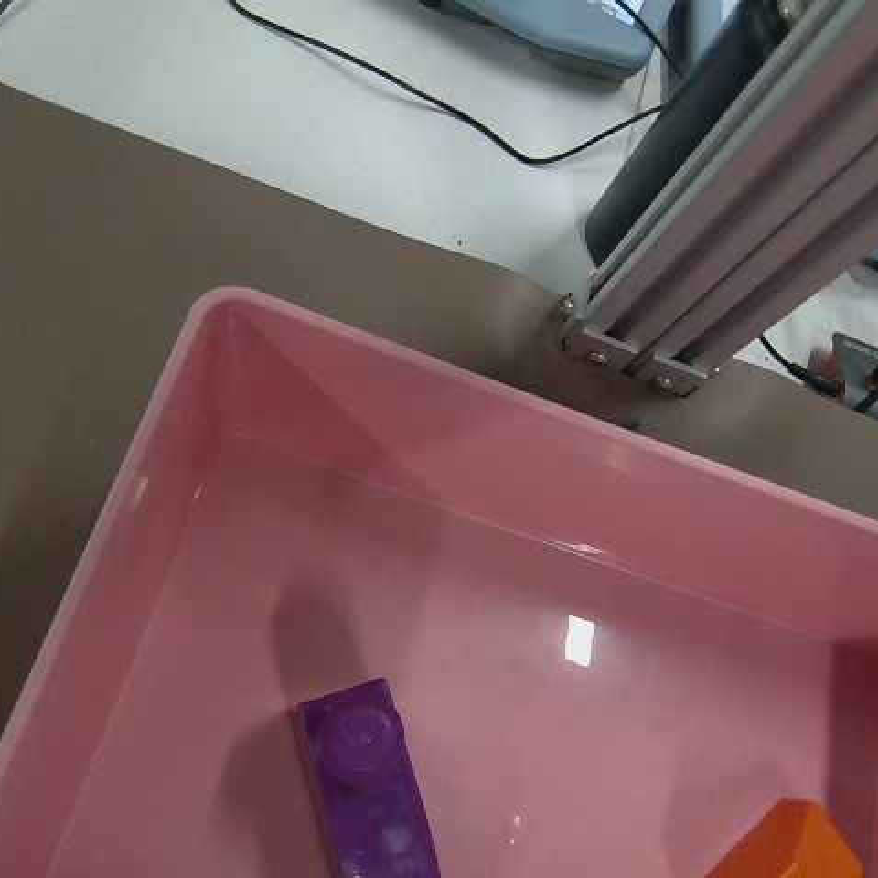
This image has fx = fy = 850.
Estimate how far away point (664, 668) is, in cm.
34.9
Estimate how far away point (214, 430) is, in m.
0.319
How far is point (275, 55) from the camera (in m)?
0.544
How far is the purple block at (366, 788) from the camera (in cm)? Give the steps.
Actual size ≈ 3.3 cm
Edge pixels: (315, 802), (414, 776)
Size in the image = √((414 − 315)² + (802 − 776)²) = 102 px
Distance from the camera = focal length × actual size ÷ size in the image = 850 × 3.3 ÷ 102 = 27.5 cm
